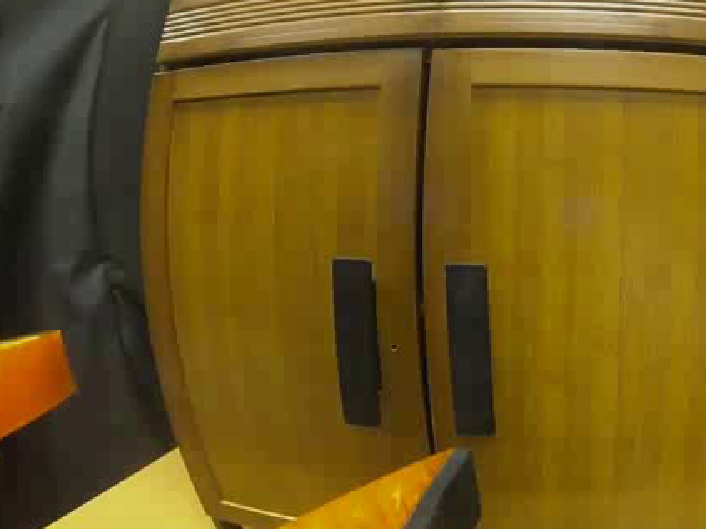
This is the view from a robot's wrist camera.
- lens-to-surface at (x=369, y=216) distance: 431 mm
- the surface at (x=588, y=29) z distance from camera: 349 mm
- measured depth of the surface at (x=147, y=217): 508 mm
